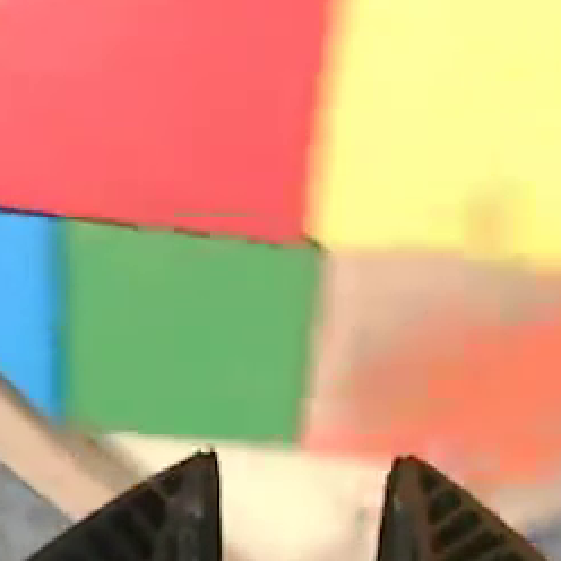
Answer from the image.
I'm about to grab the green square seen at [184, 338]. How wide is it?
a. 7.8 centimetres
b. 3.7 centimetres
b. 3.7 centimetres
